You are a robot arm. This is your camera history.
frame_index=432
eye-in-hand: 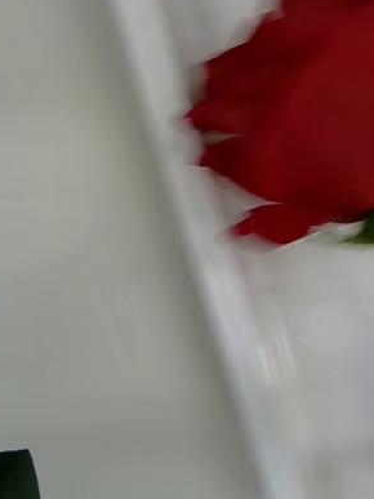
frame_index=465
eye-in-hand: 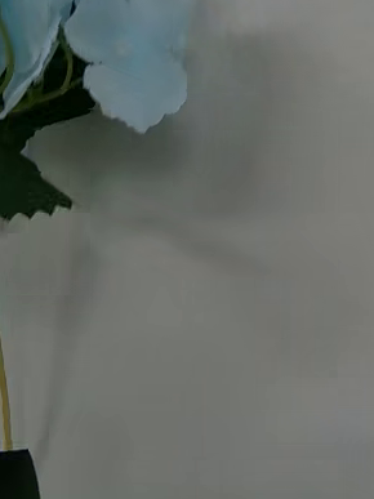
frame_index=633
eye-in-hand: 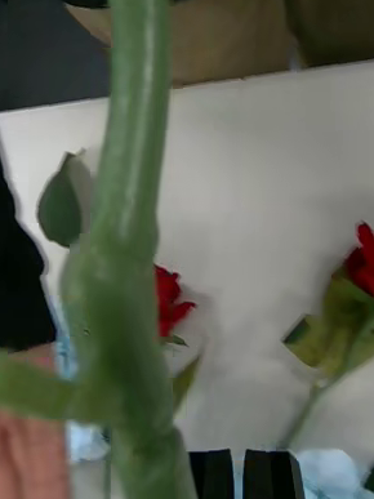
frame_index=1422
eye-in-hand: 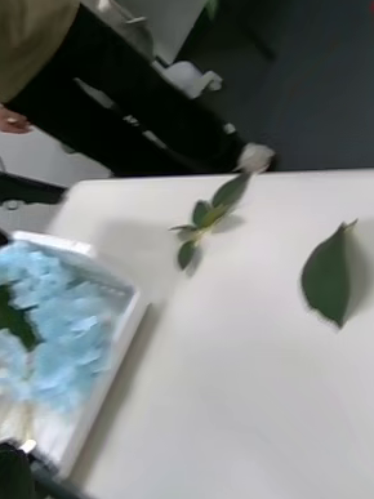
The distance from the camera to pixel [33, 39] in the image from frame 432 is 19.5 centimeters.
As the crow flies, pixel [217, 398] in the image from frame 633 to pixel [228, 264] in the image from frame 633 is 11.0 centimeters.
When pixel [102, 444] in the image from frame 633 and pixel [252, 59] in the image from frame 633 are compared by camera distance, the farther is pixel [252, 59] in the image from frame 633.
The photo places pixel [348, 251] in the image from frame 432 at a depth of 20.6 centimeters.
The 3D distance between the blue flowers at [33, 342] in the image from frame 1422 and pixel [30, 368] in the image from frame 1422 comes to 2.9 centimeters.
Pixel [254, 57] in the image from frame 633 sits 59.3 centimeters from the camera.
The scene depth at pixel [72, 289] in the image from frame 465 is 21.5 centimeters.
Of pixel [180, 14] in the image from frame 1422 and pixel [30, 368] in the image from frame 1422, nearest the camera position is pixel [30, 368] in the image from frame 1422.
